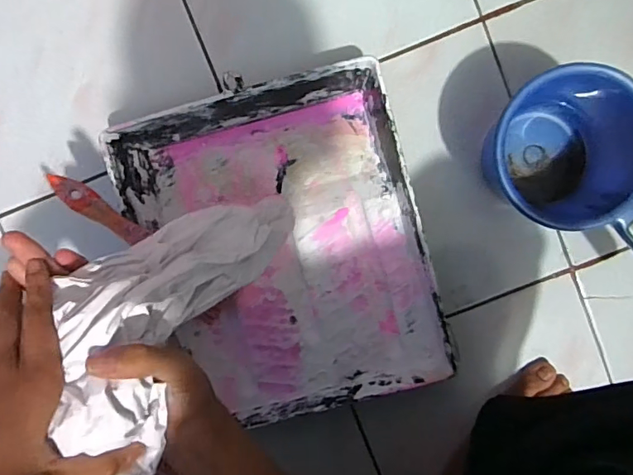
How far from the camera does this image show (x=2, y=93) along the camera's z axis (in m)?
0.569

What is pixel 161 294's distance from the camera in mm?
333

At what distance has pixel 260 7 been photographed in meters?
0.534

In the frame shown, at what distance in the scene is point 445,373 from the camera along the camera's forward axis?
0.489 m

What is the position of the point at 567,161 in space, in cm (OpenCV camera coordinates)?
(27.9, -8.4, 51.0)

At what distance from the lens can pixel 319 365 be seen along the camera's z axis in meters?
0.536

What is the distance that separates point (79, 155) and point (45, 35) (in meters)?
0.141

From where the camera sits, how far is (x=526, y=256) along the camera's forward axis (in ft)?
1.783

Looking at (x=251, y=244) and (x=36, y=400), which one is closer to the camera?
(x=36, y=400)

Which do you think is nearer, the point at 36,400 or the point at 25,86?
the point at 36,400

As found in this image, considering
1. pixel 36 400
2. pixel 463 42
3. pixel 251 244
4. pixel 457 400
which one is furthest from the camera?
pixel 457 400

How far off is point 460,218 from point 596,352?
0.232m

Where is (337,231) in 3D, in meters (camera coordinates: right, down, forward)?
(0.024, -0.007, 0.526)

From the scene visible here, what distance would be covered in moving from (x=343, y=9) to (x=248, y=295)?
0.340 m

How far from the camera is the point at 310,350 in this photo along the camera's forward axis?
53.8 cm

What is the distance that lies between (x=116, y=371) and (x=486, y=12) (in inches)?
19.72

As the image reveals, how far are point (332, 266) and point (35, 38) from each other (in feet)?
1.394

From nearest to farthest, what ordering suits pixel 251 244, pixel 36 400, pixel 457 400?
pixel 36 400 → pixel 251 244 → pixel 457 400

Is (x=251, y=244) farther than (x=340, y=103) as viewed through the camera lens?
No

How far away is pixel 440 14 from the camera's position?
523 millimetres

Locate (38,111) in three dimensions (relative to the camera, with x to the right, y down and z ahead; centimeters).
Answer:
(-31.8, -14.5, 56.8)

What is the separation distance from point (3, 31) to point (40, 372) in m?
0.461

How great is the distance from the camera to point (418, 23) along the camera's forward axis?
0.528 meters
